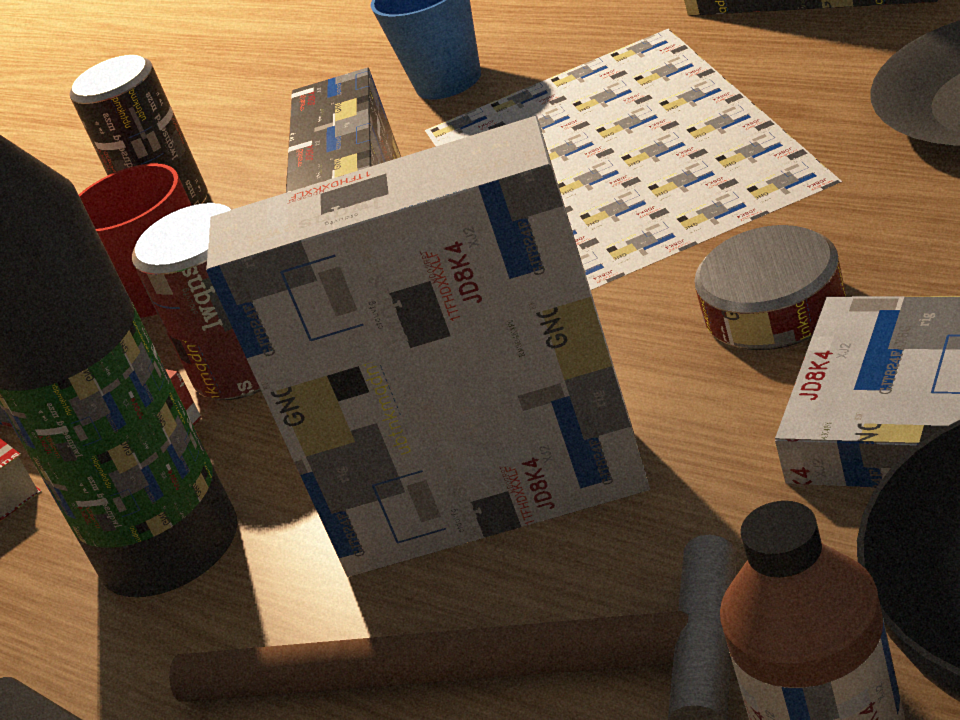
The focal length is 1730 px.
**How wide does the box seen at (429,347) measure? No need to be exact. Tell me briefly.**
About 17 centimetres across.

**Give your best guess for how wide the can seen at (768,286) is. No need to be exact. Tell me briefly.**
Something like 8 centimetres.

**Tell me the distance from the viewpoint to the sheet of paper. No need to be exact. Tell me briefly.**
122 centimetres.

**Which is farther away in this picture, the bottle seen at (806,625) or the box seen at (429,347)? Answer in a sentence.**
The box, it's more distant.

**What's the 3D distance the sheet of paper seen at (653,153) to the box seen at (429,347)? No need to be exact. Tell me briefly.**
Close to 40 centimetres.

